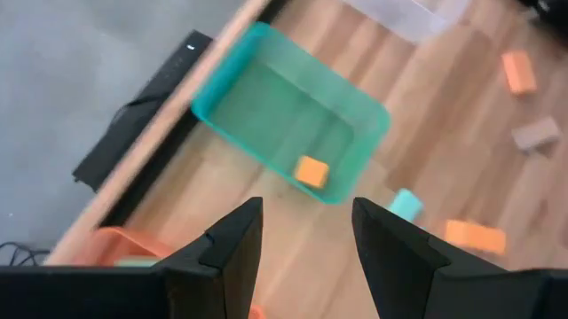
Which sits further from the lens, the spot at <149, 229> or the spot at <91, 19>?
spot at <91, 19>
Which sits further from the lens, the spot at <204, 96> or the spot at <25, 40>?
spot at <25, 40>
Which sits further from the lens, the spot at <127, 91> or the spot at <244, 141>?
spot at <127, 91>
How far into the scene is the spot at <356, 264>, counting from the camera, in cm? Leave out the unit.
35.5
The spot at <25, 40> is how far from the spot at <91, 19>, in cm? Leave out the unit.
27.8
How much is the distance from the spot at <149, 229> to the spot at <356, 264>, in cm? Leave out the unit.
24.9
